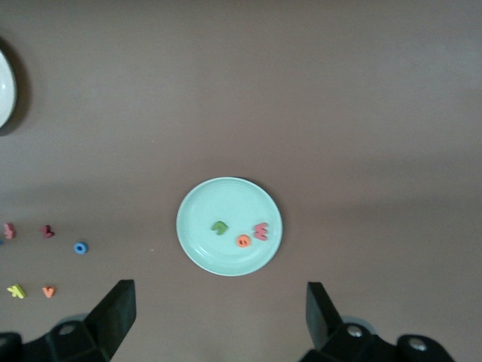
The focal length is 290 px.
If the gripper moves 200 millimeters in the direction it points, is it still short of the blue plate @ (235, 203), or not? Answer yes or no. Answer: Yes.
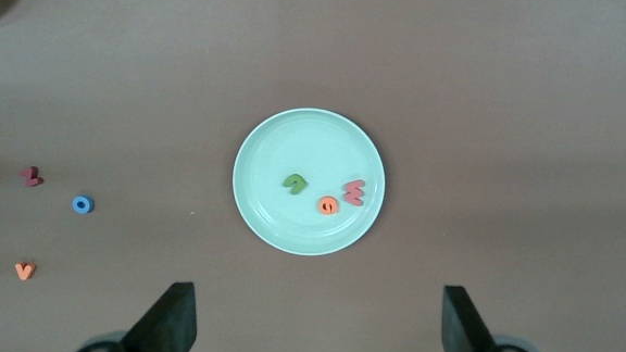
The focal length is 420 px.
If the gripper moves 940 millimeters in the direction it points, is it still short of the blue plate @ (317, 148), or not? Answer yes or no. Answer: No.
